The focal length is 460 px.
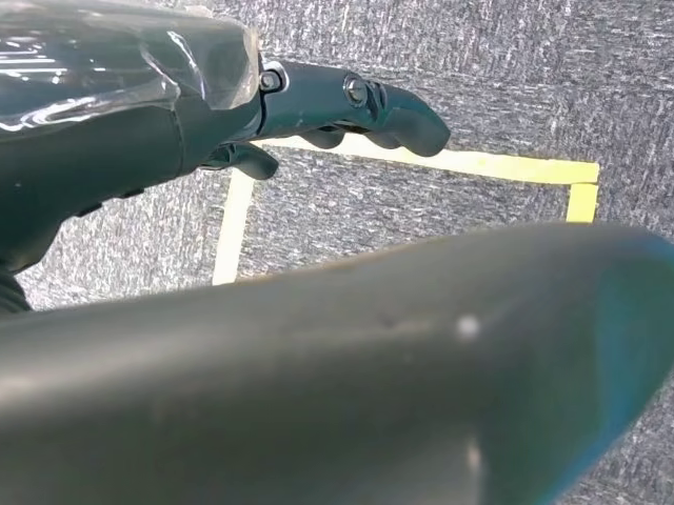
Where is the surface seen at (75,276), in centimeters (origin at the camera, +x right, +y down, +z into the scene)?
(-39.6, 3.6, 68.3)

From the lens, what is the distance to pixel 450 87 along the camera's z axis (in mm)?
486

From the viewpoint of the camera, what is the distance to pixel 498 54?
468mm

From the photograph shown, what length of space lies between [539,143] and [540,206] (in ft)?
0.208

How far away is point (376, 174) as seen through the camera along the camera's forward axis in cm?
51.8

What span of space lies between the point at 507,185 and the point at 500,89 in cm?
9.8

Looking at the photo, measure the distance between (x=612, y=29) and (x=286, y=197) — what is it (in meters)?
0.375

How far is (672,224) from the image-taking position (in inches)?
16.71

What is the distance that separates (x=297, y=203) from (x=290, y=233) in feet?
0.122

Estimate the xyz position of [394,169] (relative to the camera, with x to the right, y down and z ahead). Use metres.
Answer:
(0.064, -0.092, 0.511)

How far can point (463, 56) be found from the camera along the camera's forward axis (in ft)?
1.573

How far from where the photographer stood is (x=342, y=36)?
52.5 cm

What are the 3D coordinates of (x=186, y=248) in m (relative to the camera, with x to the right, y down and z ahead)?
(-0.202, -0.005, 0.612)

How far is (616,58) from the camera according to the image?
43.2 cm

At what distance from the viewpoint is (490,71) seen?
47.1 cm

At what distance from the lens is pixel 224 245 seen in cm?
59.1

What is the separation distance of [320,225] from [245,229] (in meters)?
0.102

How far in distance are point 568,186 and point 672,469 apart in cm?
28.8
